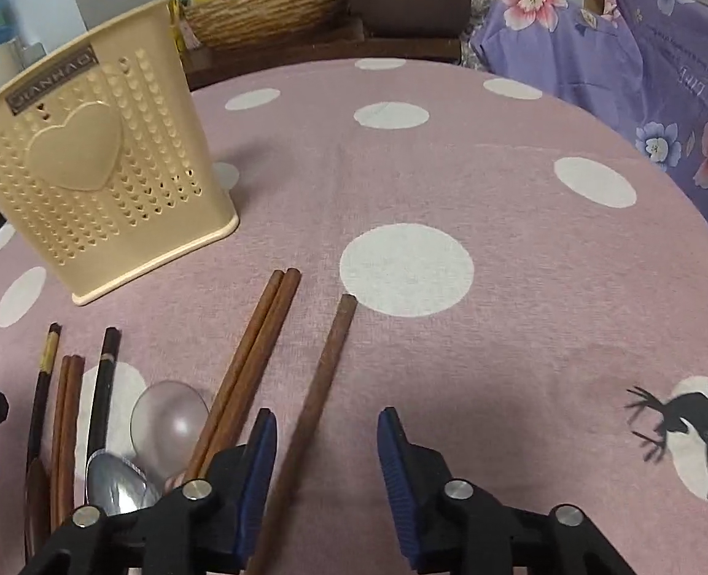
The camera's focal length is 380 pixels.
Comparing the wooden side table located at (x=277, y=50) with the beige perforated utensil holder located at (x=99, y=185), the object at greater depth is the wooden side table.
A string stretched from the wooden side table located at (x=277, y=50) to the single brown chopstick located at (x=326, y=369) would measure 69.4 centimeters.
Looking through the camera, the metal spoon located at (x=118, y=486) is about 11.5 centimeters away.
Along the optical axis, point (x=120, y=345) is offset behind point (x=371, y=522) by 6.7 centimeters.
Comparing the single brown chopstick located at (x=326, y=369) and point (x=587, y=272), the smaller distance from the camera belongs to the single brown chopstick located at (x=326, y=369).
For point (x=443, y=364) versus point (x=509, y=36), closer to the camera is point (x=443, y=364).
